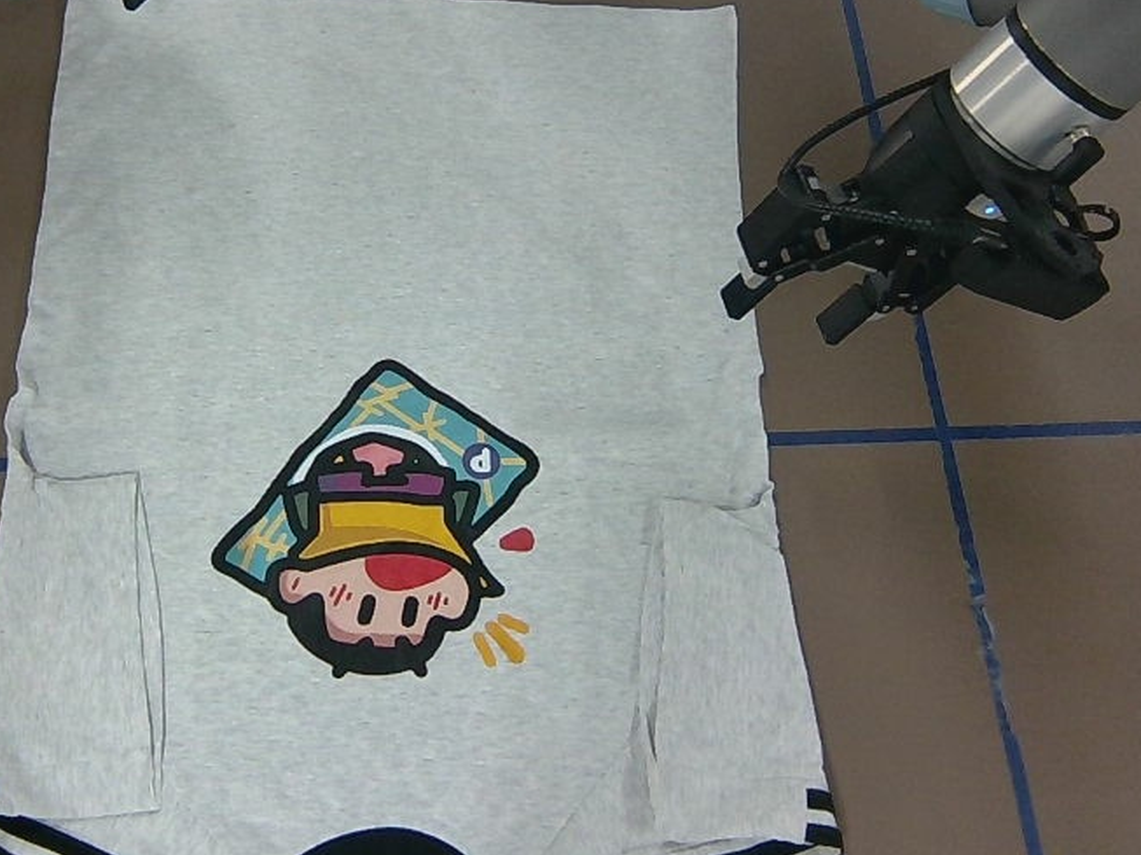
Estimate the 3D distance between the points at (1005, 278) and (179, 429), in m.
0.53
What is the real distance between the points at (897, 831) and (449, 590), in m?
0.31
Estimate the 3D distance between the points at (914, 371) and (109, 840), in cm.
62.5
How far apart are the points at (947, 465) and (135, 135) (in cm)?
64.4
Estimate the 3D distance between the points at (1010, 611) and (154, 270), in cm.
63.9
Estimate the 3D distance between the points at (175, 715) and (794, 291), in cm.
52.2
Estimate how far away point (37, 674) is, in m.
0.76
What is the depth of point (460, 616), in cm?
78.7
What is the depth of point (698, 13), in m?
1.00
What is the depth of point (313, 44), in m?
0.96
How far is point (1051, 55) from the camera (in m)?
0.57
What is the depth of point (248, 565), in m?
0.80
